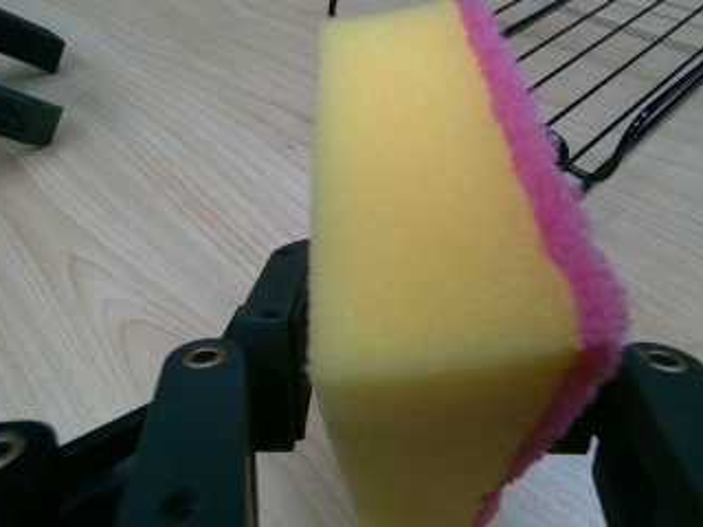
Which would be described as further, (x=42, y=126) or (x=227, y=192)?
(x=42, y=126)

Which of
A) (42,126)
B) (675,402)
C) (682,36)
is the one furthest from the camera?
(682,36)

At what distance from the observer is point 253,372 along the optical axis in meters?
0.075

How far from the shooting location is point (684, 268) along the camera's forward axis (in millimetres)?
174

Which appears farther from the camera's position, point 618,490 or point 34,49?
point 34,49

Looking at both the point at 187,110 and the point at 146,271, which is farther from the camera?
the point at 187,110

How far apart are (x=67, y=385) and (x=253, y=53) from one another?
0.719ft

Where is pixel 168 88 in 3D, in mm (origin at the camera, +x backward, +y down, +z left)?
(-279, -101, 106)

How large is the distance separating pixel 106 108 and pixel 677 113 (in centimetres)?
30.3

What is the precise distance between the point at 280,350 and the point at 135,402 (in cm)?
10.8

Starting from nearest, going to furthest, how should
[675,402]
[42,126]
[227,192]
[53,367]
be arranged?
[675,402]
[53,367]
[227,192]
[42,126]

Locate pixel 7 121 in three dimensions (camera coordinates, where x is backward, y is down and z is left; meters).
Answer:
(-0.230, -0.067, 0.163)

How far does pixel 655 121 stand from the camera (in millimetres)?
226

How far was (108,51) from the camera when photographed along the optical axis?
31.4 centimetres

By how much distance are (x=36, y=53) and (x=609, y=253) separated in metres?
0.332

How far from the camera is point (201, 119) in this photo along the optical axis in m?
0.258

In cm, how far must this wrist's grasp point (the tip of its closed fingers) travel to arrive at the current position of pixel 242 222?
11.4

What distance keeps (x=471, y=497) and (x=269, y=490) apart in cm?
7.9

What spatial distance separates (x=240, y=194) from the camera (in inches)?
8.60

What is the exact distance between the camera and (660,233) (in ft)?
0.606

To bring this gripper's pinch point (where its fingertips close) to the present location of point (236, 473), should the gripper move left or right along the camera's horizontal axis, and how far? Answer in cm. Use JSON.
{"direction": "left", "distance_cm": 2.5}

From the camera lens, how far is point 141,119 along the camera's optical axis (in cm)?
26.2

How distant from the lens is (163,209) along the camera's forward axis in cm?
21.6

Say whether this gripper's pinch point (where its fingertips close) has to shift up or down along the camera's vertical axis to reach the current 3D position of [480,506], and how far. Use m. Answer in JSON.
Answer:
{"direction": "down", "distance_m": 0.036}

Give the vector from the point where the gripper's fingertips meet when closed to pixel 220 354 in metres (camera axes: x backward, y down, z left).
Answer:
(0.039, 0.007, 0.032)

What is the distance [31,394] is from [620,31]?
0.350 meters

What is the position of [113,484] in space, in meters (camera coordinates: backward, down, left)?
(-0.064, 0.029, 0.031)
